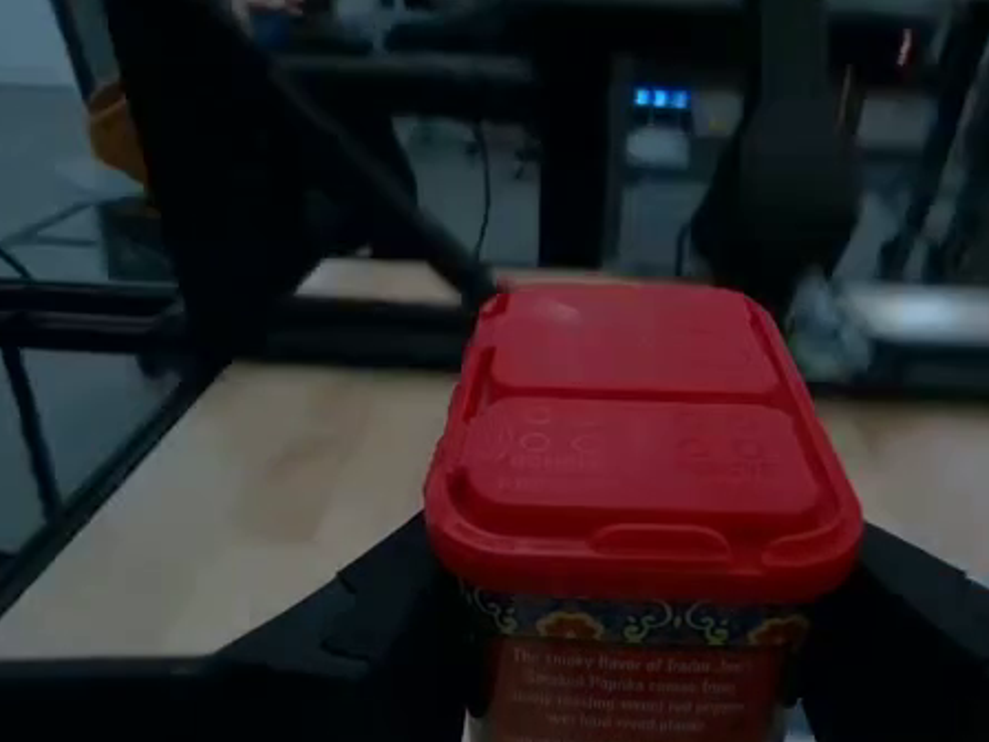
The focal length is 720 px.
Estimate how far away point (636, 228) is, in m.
2.705
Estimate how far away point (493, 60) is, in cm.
81.5
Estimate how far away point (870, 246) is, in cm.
275.4
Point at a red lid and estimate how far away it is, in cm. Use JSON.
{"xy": [634, 480], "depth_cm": 7.3}
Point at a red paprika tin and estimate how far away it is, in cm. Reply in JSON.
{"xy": [645, 524], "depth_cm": 7.0}
